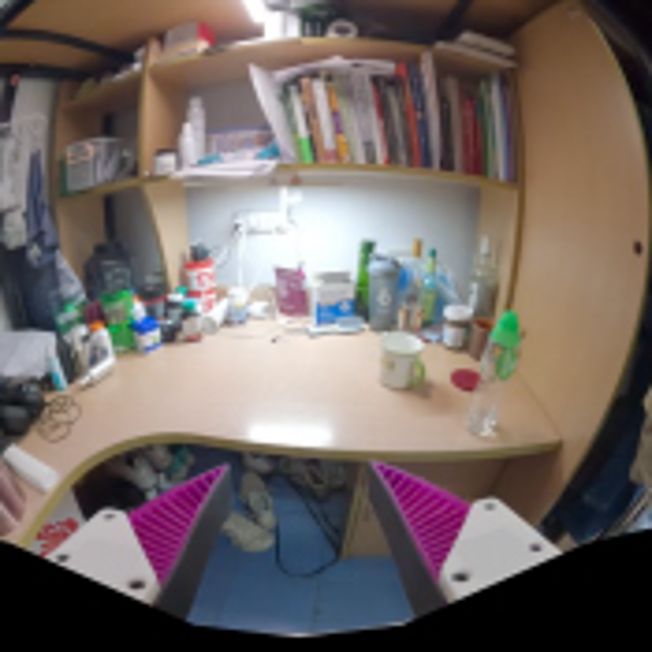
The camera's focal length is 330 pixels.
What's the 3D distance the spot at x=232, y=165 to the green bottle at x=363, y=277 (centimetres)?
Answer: I get 49.6 cm.
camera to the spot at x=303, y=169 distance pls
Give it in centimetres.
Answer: Maybe 70.7 cm.
